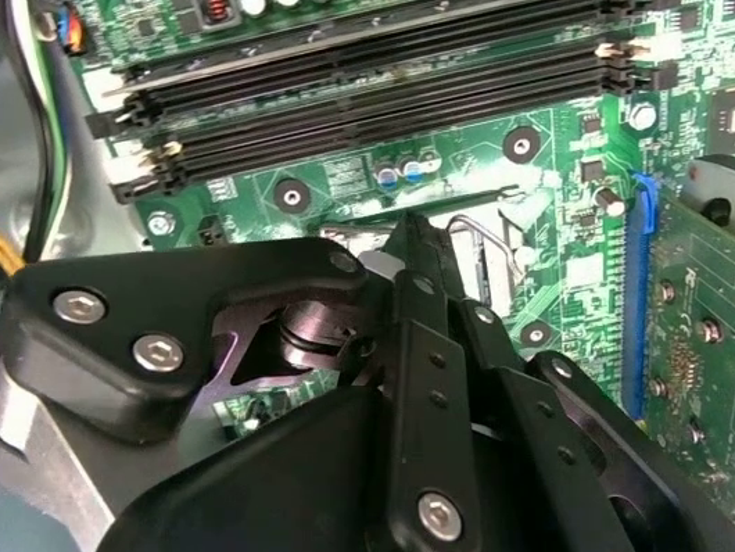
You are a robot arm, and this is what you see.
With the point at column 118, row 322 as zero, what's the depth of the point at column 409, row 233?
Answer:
7.6 cm
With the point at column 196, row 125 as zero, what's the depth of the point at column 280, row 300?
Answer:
-6.5 cm
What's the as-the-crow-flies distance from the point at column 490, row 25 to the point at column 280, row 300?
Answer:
10.4 cm
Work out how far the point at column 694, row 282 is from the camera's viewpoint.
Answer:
15.9 cm
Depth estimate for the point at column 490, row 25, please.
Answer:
15.3 cm
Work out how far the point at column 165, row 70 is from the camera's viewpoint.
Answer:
14.2 cm
